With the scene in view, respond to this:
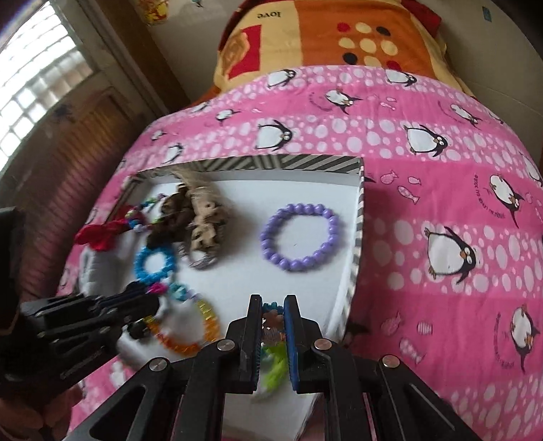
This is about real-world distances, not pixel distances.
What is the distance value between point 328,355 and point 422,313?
0.11 meters

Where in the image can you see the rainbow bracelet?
[191,336]

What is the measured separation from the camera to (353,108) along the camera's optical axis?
0.25 m

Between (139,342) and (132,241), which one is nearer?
(139,342)

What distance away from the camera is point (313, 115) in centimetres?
27.0

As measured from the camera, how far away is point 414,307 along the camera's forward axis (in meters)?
0.13

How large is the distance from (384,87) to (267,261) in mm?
296

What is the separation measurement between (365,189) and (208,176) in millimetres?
185

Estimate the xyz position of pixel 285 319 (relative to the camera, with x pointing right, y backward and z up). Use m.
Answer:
(0.007, -0.100, -0.048)

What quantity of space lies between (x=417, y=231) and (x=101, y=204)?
0.53m

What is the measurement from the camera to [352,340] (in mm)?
130

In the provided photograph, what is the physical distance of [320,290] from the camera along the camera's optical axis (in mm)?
157

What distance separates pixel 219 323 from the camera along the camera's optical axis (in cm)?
16.3

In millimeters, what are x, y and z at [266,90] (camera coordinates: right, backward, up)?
(-7, -327, 222)

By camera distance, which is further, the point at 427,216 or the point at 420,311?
the point at 427,216

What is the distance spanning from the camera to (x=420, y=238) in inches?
6.16

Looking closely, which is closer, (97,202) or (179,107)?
(97,202)

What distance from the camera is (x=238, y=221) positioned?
0.22 meters
